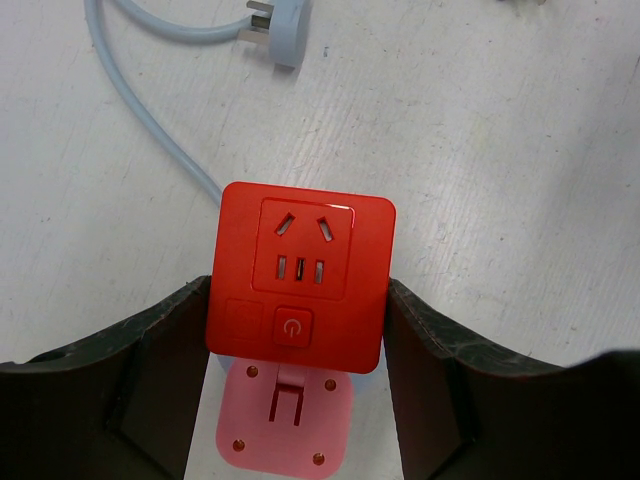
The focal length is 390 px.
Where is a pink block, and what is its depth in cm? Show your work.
Position in the image: (287, 420)
Edge pixels: (220, 410), (349, 429)
Apparent size = √((349 - 220)² + (429 - 410)²) = 130 px
True size ≈ 6.4 cm
Depth = focal length · true size / apparent size = 390 · 6.4 / 130 = 19.2 cm
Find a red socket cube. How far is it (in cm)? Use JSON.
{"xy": [300, 275], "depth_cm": 13.0}
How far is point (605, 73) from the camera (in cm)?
24.4
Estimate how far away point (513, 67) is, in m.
0.243
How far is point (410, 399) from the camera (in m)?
0.102
